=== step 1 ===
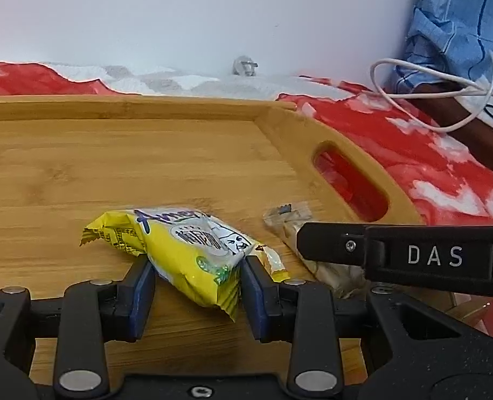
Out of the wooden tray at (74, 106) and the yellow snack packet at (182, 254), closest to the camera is the yellow snack packet.
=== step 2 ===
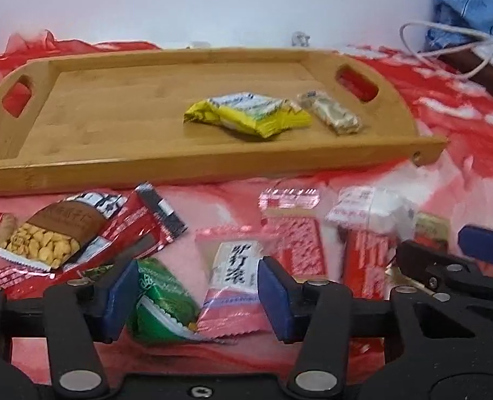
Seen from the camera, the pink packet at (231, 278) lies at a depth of 18.7 cm.
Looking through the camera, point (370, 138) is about 29.1 cm away.
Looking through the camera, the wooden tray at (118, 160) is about 24.6 cm away.
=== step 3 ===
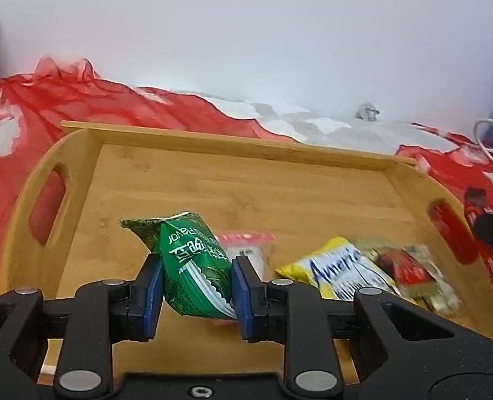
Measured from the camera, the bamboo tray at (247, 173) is 37.4 cm away.
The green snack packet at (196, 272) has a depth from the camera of 13.6 cm.
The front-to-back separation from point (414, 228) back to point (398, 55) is 26.6 cm.
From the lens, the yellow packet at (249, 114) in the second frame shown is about 29.6 cm away.
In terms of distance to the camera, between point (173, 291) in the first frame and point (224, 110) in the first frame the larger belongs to point (224, 110) in the first frame.
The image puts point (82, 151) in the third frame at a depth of 32.7 cm.
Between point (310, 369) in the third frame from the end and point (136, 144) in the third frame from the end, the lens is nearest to point (310, 369) in the third frame from the end.
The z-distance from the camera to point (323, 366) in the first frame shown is 6.9 cm.
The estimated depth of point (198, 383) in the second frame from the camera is 6.4 cm.
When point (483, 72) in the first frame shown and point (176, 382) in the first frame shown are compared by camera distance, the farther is point (483, 72) in the first frame shown.
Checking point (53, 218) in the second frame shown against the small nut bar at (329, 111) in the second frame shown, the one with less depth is point (53, 218) in the second frame shown.
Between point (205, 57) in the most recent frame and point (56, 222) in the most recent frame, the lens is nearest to point (56, 222) in the most recent frame.
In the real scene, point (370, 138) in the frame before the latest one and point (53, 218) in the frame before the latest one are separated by 22.6 cm, point to point.
